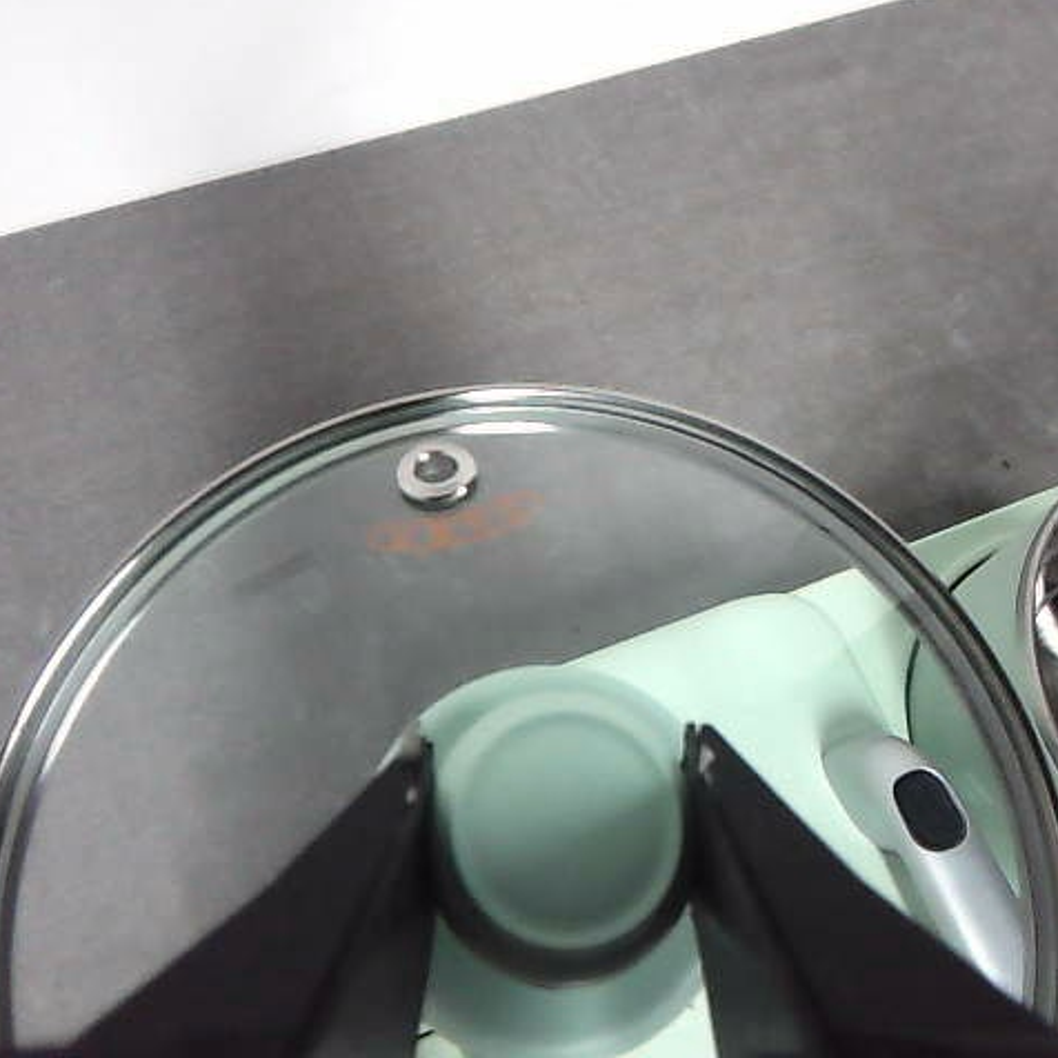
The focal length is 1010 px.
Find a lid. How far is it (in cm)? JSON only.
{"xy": [192, 801], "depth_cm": 38.3}
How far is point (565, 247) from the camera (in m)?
0.517
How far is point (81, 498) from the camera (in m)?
0.445
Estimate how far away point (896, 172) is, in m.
0.550
